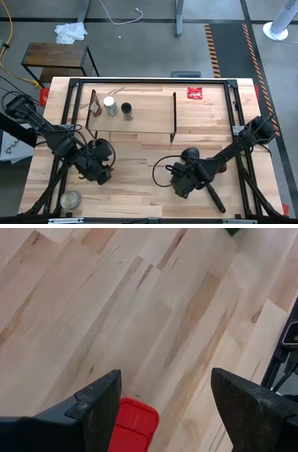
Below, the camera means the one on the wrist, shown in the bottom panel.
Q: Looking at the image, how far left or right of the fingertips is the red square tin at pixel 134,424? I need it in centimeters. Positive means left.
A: +2.1
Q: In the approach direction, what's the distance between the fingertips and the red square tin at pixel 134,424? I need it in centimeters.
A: 5.8
